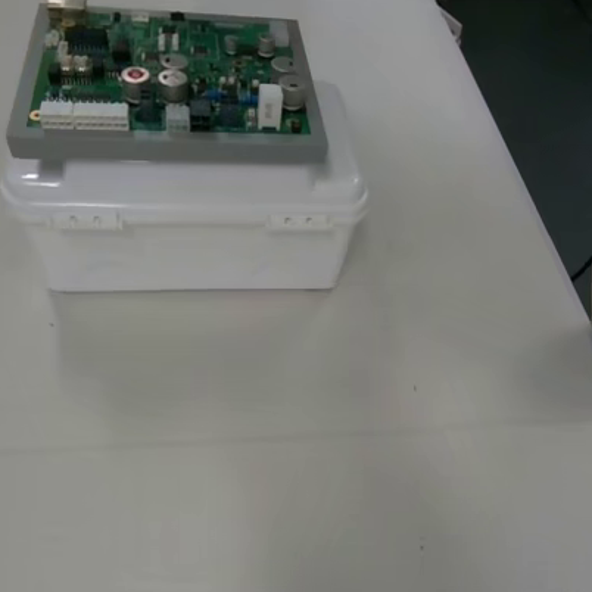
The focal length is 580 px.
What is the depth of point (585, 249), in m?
1.734
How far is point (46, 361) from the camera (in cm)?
43.5
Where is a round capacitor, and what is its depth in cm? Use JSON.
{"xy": [170, 84], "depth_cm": 36.3}
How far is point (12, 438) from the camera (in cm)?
39.9
